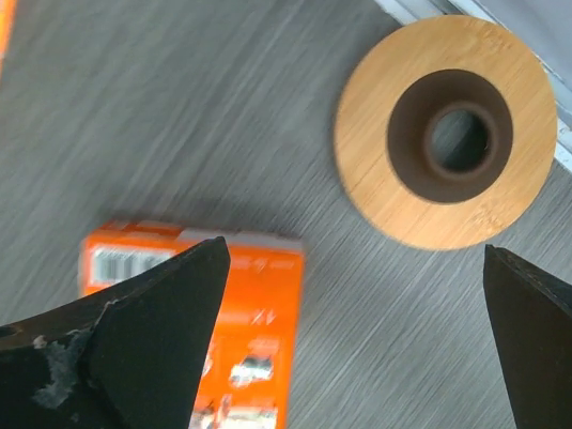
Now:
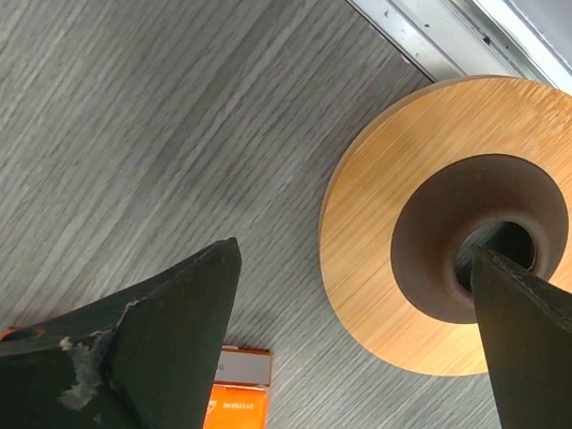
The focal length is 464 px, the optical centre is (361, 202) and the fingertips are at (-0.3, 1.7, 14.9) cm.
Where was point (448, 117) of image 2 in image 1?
[417, 44]
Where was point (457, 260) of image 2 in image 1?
[434, 143]
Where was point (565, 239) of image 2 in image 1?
[511, 133]
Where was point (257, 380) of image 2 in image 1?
[294, 249]
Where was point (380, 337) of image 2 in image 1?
[384, 214]
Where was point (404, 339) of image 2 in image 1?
[403, 216]
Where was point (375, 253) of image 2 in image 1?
[377, 143]
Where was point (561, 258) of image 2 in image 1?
[511, 148]
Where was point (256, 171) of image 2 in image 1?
[287, 93]
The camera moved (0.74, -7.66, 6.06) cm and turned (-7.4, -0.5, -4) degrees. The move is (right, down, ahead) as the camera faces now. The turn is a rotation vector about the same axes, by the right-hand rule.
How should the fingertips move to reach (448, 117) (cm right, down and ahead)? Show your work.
In image 1: (417, 44)
Lens distortion: small
Without the rotation = (417, 44) rotated by (7.4, 0.5, 4) degrees = (438, -22)
Parallax in y = -22 - 117 = -139 px
Pixels from centre = -22 - 202 = -224 px
Depth = (focal length * move down - pixels from centre * move ahead) / parallax = (464 * (-7.66) - (-224) * 6.06) / (-139) = (-3554.24 - (-1357.44)) / (-139) = -2196.8 / (-139) = 15.8 cm
Right of the camera = (x - centre x) * depth / focal length = (448 - 361) * 15.8 / 464 = 3.0 cm
Down from the camera = (y - centre y) * depth / focal length = (117 - 202) * 15.8 / 464 = -2.9 cm
Offset = (right, down, depth) - fingertips = (3.0, -2.9, 15.8) - (-0.3, 1.7, 14.9) = (3.3, -4.6, 0.9) cm
Between the fingers? no
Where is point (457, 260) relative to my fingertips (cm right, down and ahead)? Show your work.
In image 1: (434, 143)
Lens distortion: small
Without the rotation = (434, 143) rotated by (7.4, 0.5, 4) degrees = (446, 86)
Parallax in y = 86 - 260 = -174 px
Pixels from centre = 86 - 202 = -116 px
Depth = (focal length * move down - pixels from centre * move ahead) / parallax = (464 * (-7.66) - (-116) * 6.06) / (-174) = (-3554.24 - (-702.96)) / (-174) = -2851.28 / (-174) = 16.4 cm
Right of the camera = (x - centre x) * depth / focal length = (457 - 361) * 16.4 / 464 = 3.4 cm
Down from the camera = (y - centre y) * depth / focal length = (260 - 202) * 16.4 / 464 = 2.0 cm
Offset = (right, down, depth) - fingertips = (3.4, 2.0, 16.4) - (-0.3, 1.7, 14.9) = (3.7, 0.3, 1.5) cm
Between the fingers? maybe
